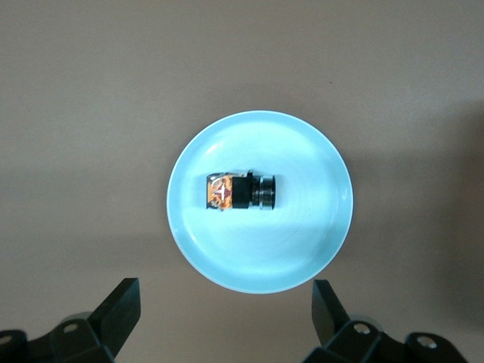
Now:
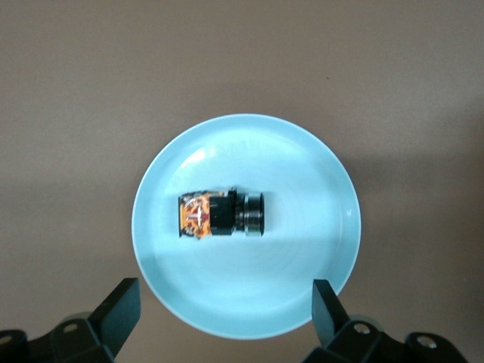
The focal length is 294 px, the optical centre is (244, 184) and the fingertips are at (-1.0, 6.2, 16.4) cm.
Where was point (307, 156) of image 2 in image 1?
[311, 147]
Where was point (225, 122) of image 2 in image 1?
[245, 116]
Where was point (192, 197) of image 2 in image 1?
[218, 177]
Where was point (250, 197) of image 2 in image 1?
[264, 178]
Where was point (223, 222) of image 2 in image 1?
[242, 197]
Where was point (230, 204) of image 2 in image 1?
[248, 183]
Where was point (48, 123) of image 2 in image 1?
[98, 113]
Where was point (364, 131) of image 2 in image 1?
[359, 127]
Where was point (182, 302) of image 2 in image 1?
[204, 261]
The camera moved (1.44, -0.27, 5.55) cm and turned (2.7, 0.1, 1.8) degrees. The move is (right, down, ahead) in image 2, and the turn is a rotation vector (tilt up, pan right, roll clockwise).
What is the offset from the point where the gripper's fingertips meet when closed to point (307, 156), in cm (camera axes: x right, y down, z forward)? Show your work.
In image 1: (311, 147)
Lens distortion: small
Without the rotation = (311, 147) rotated by (-2.7, -0.1, -1.8) degrees = (309, 159)
Shift in y = 159 − 156 = 3 px, too small to triangulate
Estimated depth ≈ 24.1 cm
Right of the camera = (x − centre x) × depth / focal length = (307 − 244) × 24.1 / 294 = 5.2 cm
Down from the camera = (y − centre y) × depth / focal length = (156 − 184) × 24.1 / 294 = -2.3 cm
Offset = (right, down, depth) − fingertips = (5.2, -2.3, 24.1) − (-1.0, 6.2, 16.4) = (6.2, -8.5, 7.7) cm
Between the fingers? no
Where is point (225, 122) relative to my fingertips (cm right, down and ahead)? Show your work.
In image 1: (245, 116)
Lens distortion: small
Without the rotation = (245, 116) rotated by (-2.7, -0.1, -1.8) degrees = (243, 130)
Shift in x = 243 − 225 = 18 px
Pixels from centre = 243 − 244 = -1 px
Depth = (focal length × move right − pixels from centre × move ahead) / shift = (294 × 1.44 − (-1) × 5.55) / 18 = (423.36 − (-5.55)) / 18 = 428.91 / 18 = 23.8 cm
Right of the camera = (x − centre x) × depth / focal length = (225 − 244) × 23.8 / 294 = -1.5 cm
Down from the camera = (y − centre y) × depth / focal length = (122 − 184) × 23.8 / 294 = -5.0 cm
Offset = (right, down, depth) − fingertips = (-1.5, -5.0, 23.8) − (-1.0, 6.2, 16.4) = (-0.5, -11.2, 7.4) cm
Between the fingers? no
